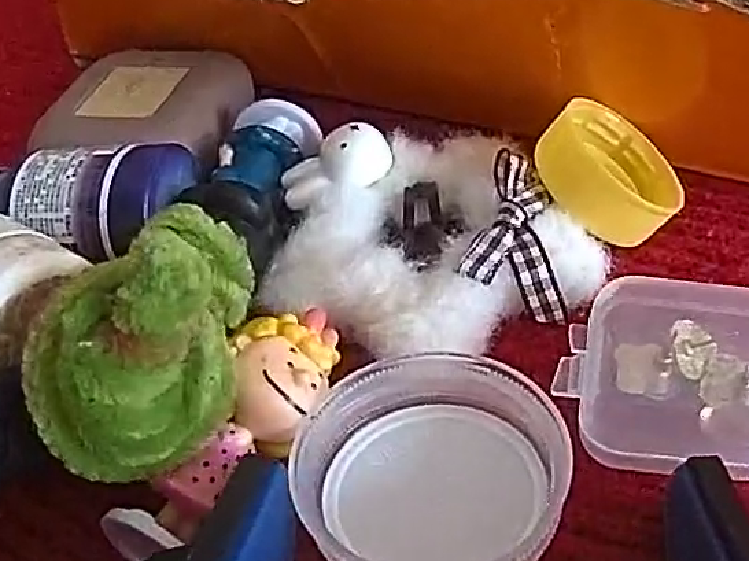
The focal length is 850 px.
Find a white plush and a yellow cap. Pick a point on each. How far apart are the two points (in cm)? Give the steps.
White plush: pixel (332, 266), depth ≈ 15.0 cm
Yellow cap: pixel (600, 168), depth ≈ 15.9 cm
Gap across the image ≈ 5.2 cm
Depth gap = 15.9 - 15.0 = 0.9 cm
Straight-line distance = √(gap across the image² + depth gap²) = √(5.2² + 0.9²) = 5.3 cm
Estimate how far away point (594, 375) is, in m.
0.14
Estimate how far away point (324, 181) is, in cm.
16.4
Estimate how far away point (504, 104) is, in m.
0.19
